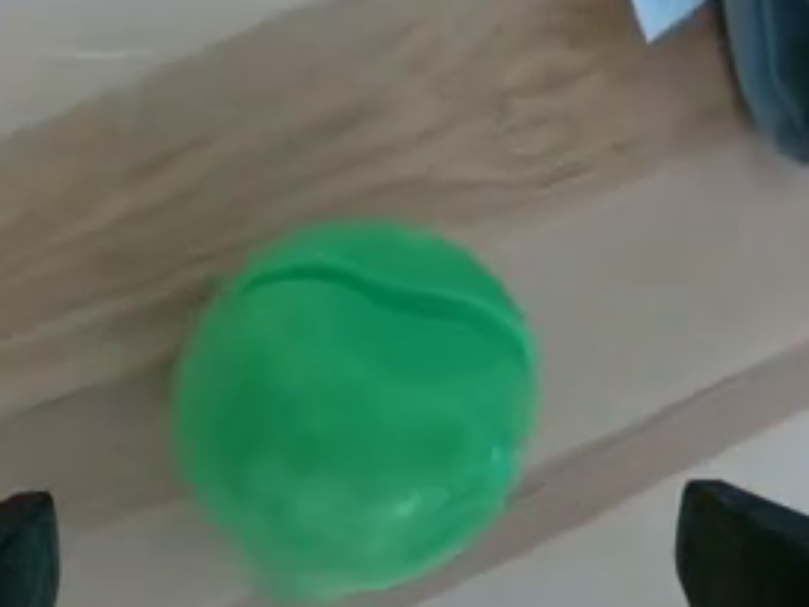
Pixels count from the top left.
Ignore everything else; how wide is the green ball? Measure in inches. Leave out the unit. 2
